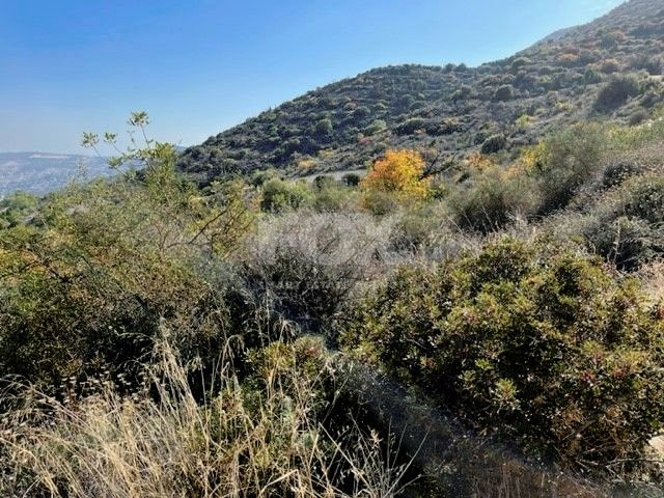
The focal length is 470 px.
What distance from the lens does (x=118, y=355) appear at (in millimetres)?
4426

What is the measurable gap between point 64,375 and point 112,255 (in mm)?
1314

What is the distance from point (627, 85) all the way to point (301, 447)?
3734 centimetres

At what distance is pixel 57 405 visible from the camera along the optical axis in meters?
2.97

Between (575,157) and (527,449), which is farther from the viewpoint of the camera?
(575,157)

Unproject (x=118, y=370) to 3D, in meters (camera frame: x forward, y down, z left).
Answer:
(4.40, 1.15, 2.01)

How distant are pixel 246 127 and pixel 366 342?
63.9m

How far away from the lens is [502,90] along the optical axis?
159 ft

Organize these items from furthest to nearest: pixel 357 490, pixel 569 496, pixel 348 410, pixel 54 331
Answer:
pixel 54 331
pixel 348 410
pixel 357 490
pixel 569 496

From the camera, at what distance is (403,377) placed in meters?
2.67

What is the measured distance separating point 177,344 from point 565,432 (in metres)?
3.32

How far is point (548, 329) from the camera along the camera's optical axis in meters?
2.34

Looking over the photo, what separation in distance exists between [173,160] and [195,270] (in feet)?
5.85

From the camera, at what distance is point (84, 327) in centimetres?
449

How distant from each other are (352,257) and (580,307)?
121 inches

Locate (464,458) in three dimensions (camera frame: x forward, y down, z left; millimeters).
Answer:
(2363, 1056, -668)

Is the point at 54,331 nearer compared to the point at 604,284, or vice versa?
the point at 604,284

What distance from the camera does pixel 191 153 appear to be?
52.0 m

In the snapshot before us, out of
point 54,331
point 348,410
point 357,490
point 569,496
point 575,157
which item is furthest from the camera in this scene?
point 575,157

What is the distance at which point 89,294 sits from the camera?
4.68 metres

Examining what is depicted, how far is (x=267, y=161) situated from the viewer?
50.6 m

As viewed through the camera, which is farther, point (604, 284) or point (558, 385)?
point (604, 284)

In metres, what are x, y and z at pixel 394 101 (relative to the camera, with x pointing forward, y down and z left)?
(63.41, -20.04, -8.51)
